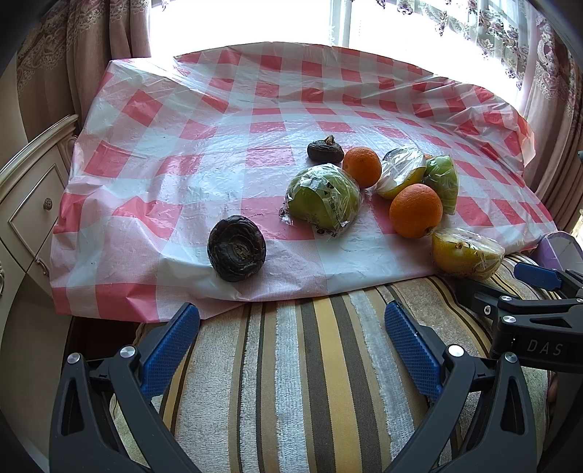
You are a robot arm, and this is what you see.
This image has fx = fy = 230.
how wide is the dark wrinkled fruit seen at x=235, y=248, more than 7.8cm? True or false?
False
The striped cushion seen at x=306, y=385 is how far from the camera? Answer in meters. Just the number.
0.085
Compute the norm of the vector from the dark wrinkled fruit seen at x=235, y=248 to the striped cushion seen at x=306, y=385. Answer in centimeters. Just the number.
8.5
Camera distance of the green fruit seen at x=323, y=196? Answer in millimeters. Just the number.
153
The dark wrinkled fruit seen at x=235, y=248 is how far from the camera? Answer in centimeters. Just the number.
13.1
